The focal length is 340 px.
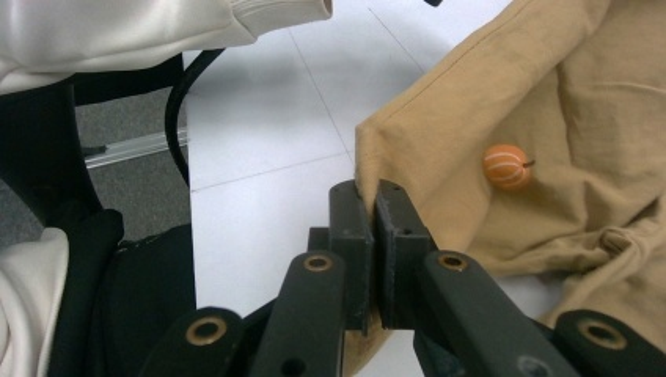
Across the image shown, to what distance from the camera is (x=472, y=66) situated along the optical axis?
141mm

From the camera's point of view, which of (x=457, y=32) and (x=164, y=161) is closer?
(x=457, y=32)

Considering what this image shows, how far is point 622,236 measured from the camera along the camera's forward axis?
16.8 cm

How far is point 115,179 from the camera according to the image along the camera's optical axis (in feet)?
3.567

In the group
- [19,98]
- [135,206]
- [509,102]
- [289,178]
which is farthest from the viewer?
[135,206]

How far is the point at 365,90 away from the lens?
0.283 metres

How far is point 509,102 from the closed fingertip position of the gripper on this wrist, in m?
0.078

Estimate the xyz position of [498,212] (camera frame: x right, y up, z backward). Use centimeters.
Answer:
(9.4, -1.4, -19.3)

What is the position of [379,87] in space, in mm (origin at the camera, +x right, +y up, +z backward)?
(39, 84, -285)

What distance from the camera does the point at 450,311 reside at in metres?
0.058

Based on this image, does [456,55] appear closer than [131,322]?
Yes

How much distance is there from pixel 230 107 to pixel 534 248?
23.3cm

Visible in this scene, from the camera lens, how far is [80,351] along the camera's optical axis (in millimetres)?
226

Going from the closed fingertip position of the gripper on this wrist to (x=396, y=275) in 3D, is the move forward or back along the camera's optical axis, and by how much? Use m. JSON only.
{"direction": "back", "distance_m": 0.035}

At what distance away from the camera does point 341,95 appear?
0.280 metres

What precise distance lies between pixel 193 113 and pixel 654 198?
30.2cm

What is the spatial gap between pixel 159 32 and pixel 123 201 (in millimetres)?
972

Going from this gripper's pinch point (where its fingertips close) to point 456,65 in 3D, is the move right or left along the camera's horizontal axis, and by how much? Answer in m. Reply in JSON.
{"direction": "right", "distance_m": 0.042}

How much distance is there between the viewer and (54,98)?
0.923ft

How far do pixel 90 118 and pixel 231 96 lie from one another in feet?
4.225

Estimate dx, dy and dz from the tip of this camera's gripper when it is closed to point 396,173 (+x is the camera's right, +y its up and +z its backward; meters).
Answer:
(0.013, 0.012, -0.007)

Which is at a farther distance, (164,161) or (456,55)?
(164,161)

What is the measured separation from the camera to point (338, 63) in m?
0.308

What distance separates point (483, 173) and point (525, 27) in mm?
75

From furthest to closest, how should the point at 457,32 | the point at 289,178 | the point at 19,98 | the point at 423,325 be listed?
the point at 457,32, the point at 19,98, the point at 289,178, the point at 423,325

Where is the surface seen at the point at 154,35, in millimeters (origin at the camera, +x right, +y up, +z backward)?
(-122, 105, -233)

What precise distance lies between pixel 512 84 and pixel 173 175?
3.683 feet
